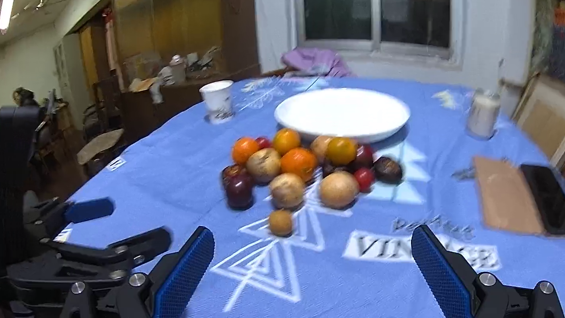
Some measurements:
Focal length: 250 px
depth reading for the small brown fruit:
23.9 centimeters.
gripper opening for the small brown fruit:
2.6 centimeters.
